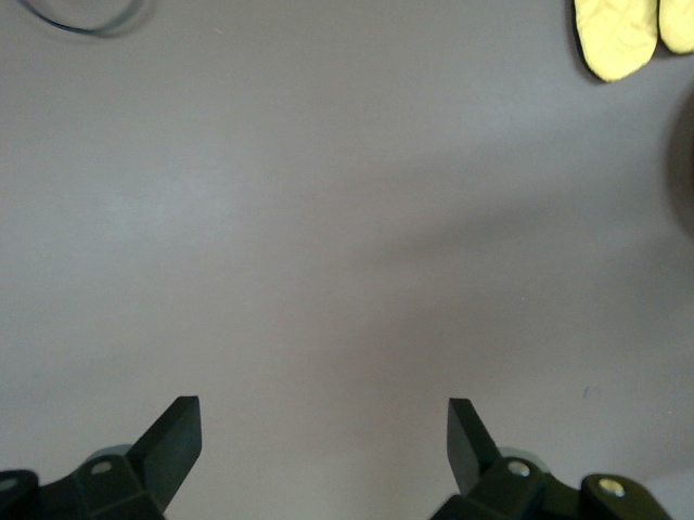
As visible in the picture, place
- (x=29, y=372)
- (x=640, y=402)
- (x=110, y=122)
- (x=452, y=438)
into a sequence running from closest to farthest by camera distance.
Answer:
1. (x=452, y=438)
2. (x=110, y=122)
3. (x=29, y=372)
4. (x=640, y=402)

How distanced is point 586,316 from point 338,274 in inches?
13.80

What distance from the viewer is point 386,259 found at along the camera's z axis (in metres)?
0.544

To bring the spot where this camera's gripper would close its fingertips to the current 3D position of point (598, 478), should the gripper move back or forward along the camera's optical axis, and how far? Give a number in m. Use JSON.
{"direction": "back", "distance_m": 0.063}

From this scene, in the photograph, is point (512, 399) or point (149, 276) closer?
point (149, 276)

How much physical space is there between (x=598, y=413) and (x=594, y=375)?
62mm

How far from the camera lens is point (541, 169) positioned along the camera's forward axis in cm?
53.8

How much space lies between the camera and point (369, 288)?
54.9 centimetres

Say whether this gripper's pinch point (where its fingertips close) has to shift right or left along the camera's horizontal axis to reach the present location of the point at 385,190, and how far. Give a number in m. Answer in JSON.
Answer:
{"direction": "right", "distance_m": 0.054}

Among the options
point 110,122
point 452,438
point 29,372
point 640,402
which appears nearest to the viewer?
point 452,438

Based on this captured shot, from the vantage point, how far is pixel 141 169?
502mm

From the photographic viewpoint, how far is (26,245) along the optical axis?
50.8 centimetres

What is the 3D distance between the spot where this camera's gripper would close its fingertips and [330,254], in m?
0.380

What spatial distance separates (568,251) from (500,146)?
6.74 inches

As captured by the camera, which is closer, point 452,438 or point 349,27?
point 452,438

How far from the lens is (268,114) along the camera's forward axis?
0.501 m

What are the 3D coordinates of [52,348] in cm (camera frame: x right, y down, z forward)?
(-38.2, 10.7, 53.4)

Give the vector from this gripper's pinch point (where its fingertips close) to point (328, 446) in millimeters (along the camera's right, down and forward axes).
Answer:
(-21, 194, 425)

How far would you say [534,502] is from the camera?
96mm

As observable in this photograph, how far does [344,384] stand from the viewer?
0.572 meters

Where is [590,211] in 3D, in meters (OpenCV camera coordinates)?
(0.318, -0.070, 0.554)

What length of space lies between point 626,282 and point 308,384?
45.9cm

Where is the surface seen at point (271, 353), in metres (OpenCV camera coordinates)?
(-0.104, 0.118, 0.556)

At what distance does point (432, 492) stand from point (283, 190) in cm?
48.4

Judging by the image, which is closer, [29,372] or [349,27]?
[349,27]

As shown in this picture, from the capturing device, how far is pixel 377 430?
59.0 centimetres

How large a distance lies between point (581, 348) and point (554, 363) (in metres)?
0.044
